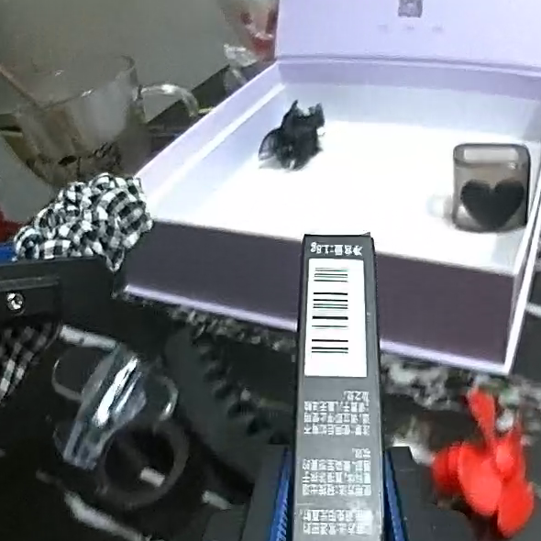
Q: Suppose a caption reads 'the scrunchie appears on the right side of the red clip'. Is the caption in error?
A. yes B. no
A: A.
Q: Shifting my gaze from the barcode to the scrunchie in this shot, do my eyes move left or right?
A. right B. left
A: B.
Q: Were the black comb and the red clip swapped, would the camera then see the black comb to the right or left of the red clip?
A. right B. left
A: A.
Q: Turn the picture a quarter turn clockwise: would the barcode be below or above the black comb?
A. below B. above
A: A.
